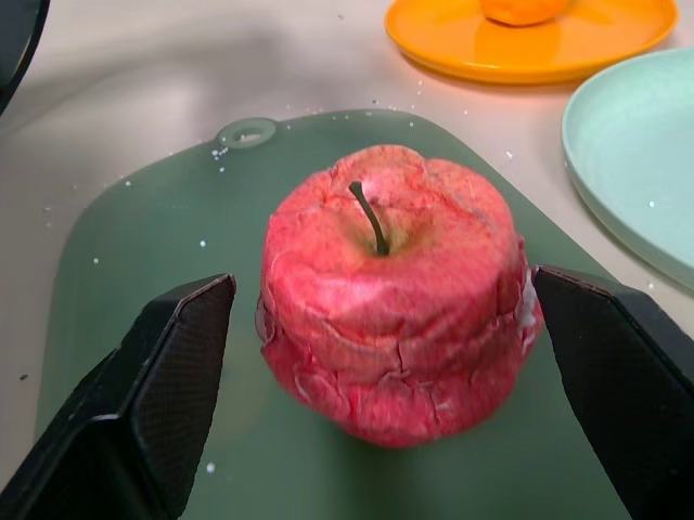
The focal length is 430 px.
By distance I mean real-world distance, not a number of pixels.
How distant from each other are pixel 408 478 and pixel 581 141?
18.7cm

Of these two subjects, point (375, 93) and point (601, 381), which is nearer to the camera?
point (601, 381)

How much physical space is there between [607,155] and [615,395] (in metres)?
0.180

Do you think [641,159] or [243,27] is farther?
[243,27]

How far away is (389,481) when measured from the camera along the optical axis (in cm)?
11.9

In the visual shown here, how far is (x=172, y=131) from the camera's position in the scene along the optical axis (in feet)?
0.907

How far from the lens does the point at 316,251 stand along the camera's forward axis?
9.7cm

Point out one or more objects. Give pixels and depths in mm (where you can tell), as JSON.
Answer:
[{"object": "green tray", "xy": [130, 280]}, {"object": "red apple", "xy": [393, 289], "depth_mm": 87}]

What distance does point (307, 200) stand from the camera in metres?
0.110

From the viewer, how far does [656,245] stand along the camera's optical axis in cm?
15.8

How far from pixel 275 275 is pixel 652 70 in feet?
0.864

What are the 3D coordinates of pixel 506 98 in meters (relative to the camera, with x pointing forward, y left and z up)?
(0.263, -0.102, 0.100)

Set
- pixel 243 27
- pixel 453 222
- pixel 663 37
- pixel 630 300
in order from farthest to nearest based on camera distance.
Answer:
pixel 243 27 > pixel 663 37 > pixel 453 222 > pixel 630 300

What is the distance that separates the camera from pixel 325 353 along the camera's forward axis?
94 mm

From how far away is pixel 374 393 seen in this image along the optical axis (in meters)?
0.095

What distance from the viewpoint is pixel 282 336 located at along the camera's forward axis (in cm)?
10.3

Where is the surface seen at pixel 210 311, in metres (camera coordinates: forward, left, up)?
(0.085, 0.026, -0.010)
